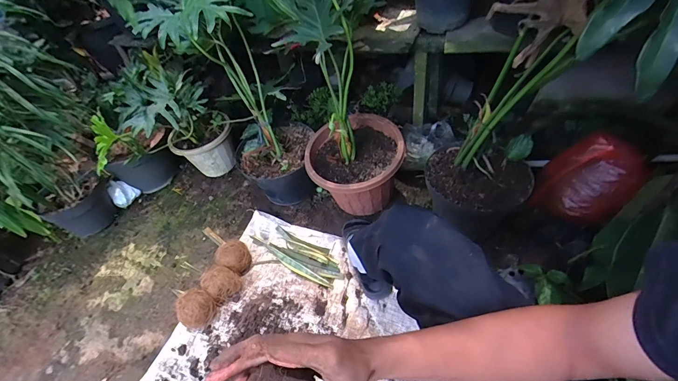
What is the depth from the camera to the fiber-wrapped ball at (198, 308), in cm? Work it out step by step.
Edges: (175, 307), (217, 307)
True size across the view ≈ 11.5 cm
Size in pixels = 217 − 175 = 42 px
Focal length ≈ 320 px
Depth = focal length × true size / size in pixels = 320 × 11.5 / 42 = 87.6 cm
